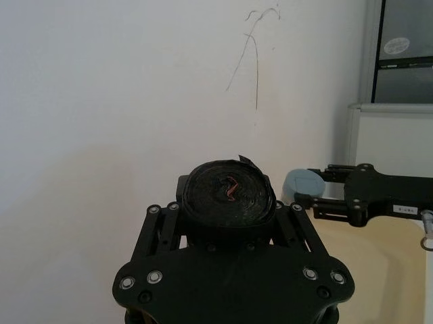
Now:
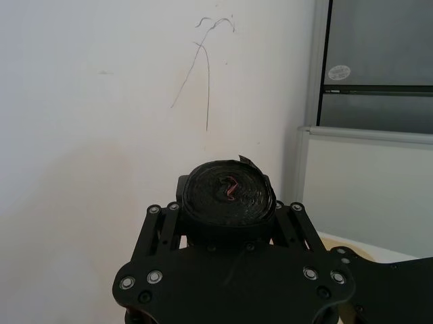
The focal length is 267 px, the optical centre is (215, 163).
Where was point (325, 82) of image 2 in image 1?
[381, 57]
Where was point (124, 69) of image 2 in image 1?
[190, 63]
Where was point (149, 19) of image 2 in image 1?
[207, 20]
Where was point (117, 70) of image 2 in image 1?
[185, 65]
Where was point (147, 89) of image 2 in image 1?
[207, 78]
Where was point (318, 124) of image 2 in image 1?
[373, 101]
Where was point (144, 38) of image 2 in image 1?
[204, 36]
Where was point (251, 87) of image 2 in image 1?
[297, 69]
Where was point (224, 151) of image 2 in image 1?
[273, 129]
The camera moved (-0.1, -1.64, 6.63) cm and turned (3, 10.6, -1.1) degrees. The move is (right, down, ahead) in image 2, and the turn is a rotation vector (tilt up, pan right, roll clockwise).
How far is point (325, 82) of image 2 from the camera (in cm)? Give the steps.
Match in image 1: (381, 57)
Lens distortion: small
With the camera's turn undone = (381, 57) rotated by (-3, -10.6, 1.1) degrees = (318, 84)
Shift in x = 318 - 325 = -7 px, too small to triangulate
Depth by eye: about 119.6 cm
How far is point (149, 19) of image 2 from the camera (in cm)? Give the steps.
Match in image 1: (207, 20)
Lens distortion: small
With the camera's turn undone = (207, 20) rotated by (-3, -10.6, 1.1) degrees = (160, 34)
Shift in y = 34 - 19 = 15 px
Pixels from centre = 34 - 163 = -129 px
Depth = (focal length * move down - pixels from centre * move ahead) / shift = (267 * (-1.64) - (-129) * 6.63) / 15 = (-437.88 - (-855.27)) / 15 = 417.39 / 15 = 27.8 cm
